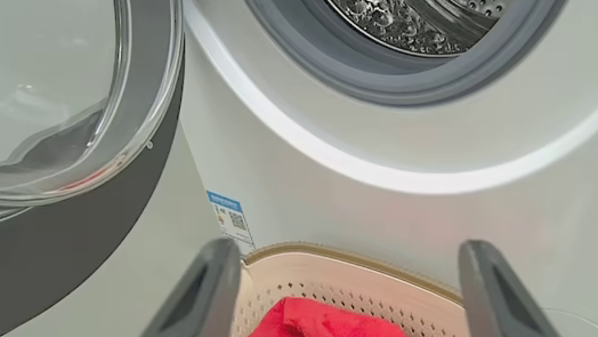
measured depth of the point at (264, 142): 58.1 centimetres
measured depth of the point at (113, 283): 83.2 centimetres
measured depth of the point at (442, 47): 48.5 centimetres
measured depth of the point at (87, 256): 42.9 centimetres
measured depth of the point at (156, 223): 95.0 centimetres
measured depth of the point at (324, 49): 50.2 centimetres
